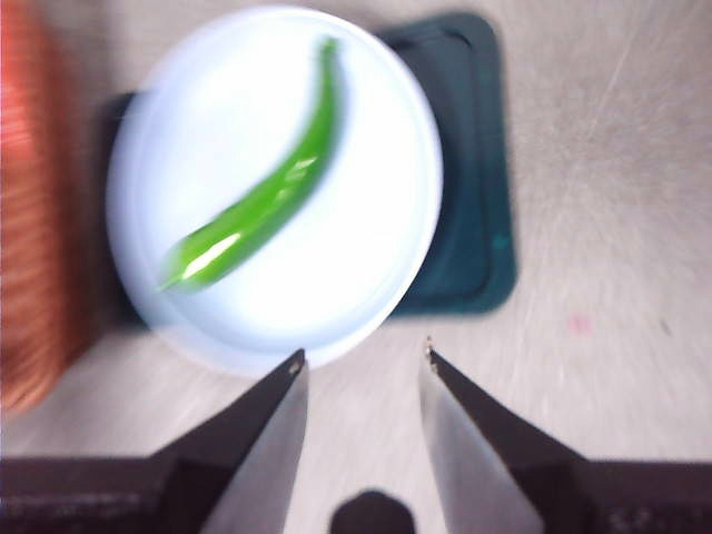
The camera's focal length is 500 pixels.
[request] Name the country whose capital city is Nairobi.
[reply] Nairobi is the capital of Kenya.
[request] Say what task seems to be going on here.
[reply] The gripper seems to be moving a pepper into or out of a white dish.
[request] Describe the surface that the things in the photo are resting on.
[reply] A mottled, light grey-beige surface
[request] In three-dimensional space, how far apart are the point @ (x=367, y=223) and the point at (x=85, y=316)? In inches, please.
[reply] 8.1
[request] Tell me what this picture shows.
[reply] A gripper's two jaws point toward a round white dish holding a long green pepper, which sits over a dark tray, with a blurry orange object at the left edge.
